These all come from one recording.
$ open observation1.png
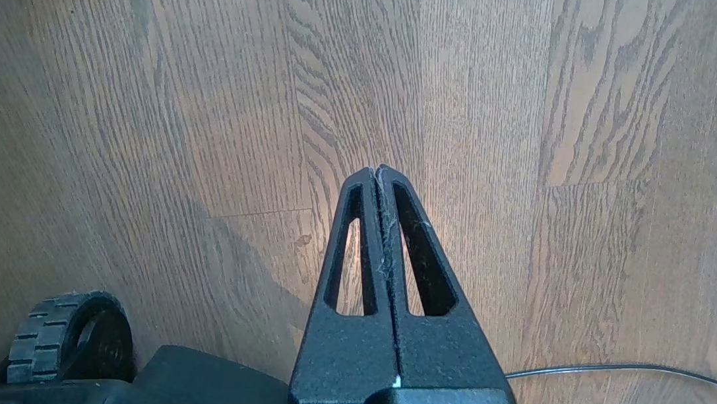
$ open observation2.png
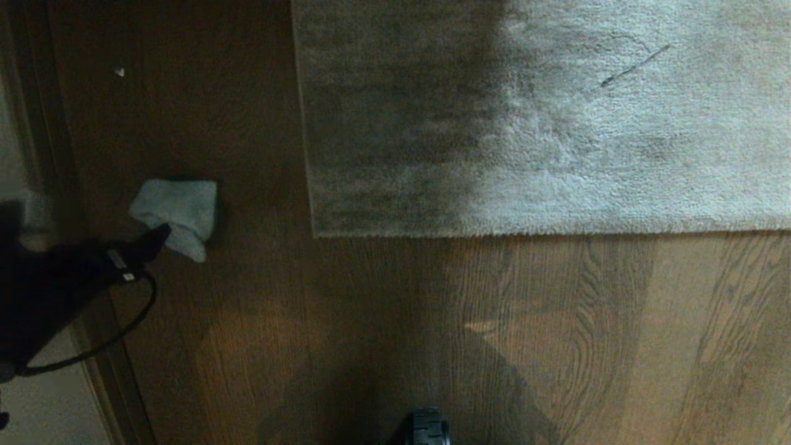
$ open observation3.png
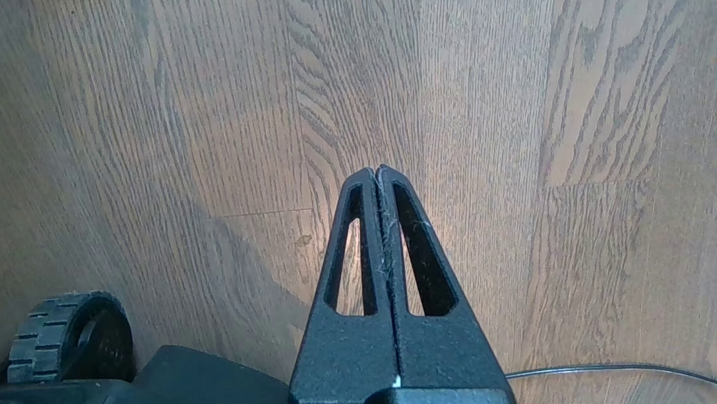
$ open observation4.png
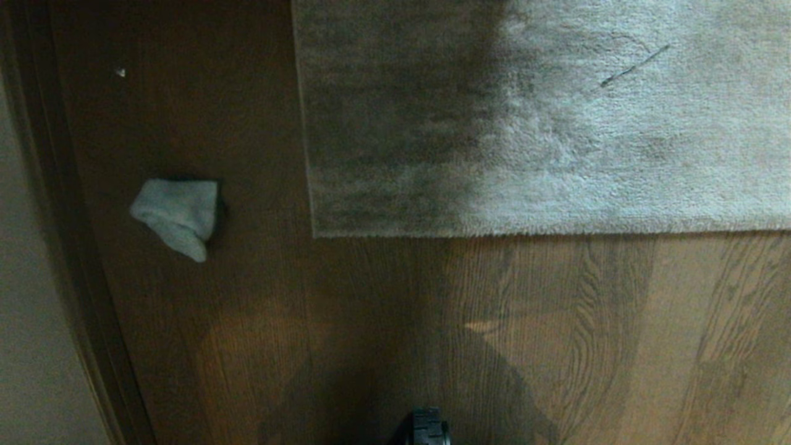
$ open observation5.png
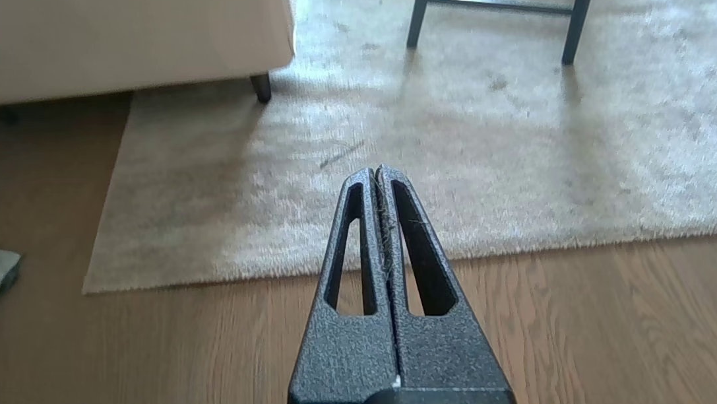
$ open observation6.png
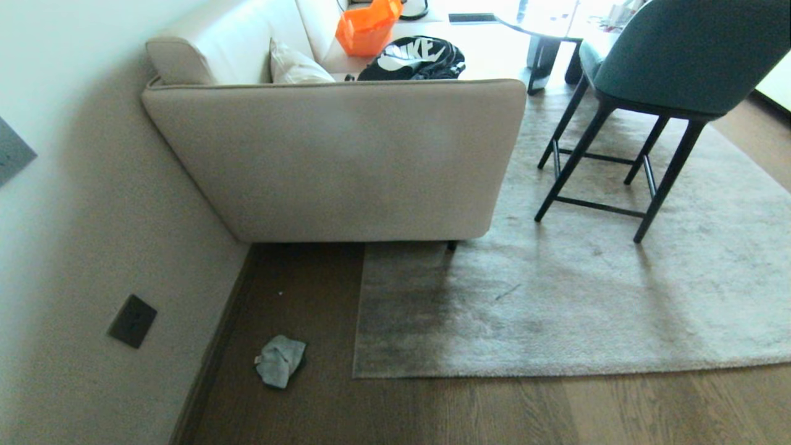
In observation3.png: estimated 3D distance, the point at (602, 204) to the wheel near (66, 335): 578 mm.
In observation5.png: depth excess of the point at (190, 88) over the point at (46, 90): 196 mm.
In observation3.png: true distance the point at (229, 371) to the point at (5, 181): 326 mm.
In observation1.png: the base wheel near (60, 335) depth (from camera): 408 mm.
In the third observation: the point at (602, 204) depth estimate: 474 mm.
